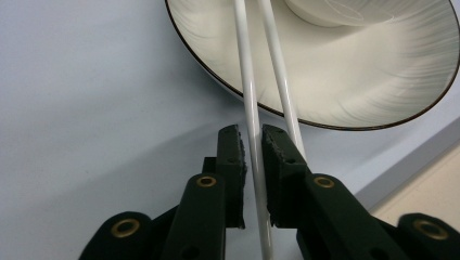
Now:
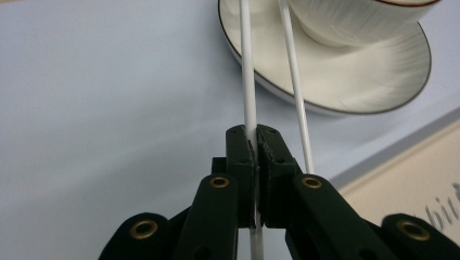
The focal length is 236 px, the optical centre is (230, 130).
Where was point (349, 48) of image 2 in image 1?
[348, 28]
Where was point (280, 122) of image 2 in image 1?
hidden
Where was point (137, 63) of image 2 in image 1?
[58, 70]
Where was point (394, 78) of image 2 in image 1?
[410, 65]
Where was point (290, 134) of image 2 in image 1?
hidden
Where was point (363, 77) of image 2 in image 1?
[369, 66]
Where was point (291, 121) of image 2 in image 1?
hidden
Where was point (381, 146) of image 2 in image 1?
[394, 160]
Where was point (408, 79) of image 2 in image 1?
[430, 67]
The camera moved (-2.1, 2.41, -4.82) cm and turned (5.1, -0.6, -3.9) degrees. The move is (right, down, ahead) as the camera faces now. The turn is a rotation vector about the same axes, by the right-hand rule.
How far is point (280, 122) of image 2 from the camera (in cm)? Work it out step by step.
Match in image 1: hidden, so can't triangulate
Depth by eye ≈ 18.2 cm
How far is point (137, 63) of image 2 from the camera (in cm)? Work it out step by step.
Match in image 1: (58, 70)
Lens distortion: small
With the camera's turn undone = (58, 70) rotated by (-5.1, 0.6, 3.9) degrees = (69, 81)
Shift in x = 69 − 137 = -68 px
Pixels from centre = 69 − 230 = -161 px
Depth = (focal length × move right − pixels from centre × move ahead) / shift = (236 × (-2.1) − (-161) × (-4.82)) / (-68) = (-495.6 − 776.02) / (-68) = -1271.62 / (-68) = 18.7 cm
